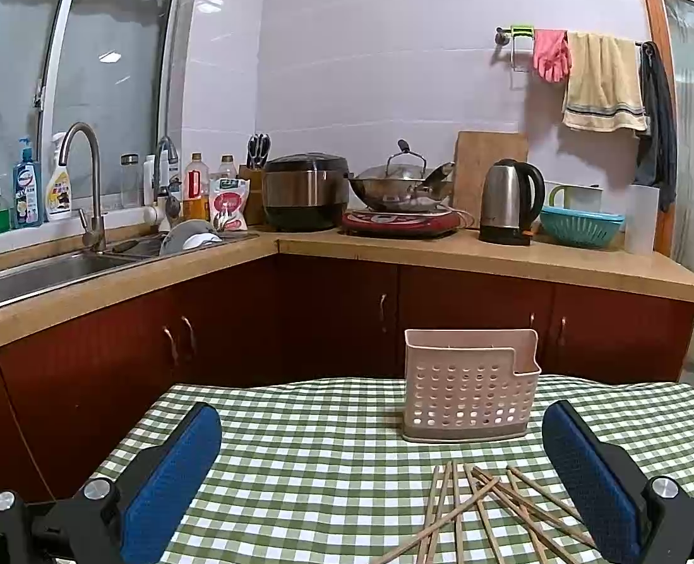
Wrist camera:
Between pixel <681, 355> and pixel <632, 263>, the nearer to the camera turns out to be pixel <681, 355>.
Pixel <197, 215> lies at roughly 1251 mm from the camera.
Straight-line distance, pixel <466, 417> to pixel <681, 355>: 631 mm.
Measured from the camera, pixel <466, 417> is 480 mm away.
Between pixel <85, 258> and pixel <572, 371>, the one that comes first in depth is pixel <572, 371>.
The camera sees pixel <184, 266> at a depth of 776 mm.
Between pixel <572, 371> and pixel <197, 215>, the distance is 1217 mm.
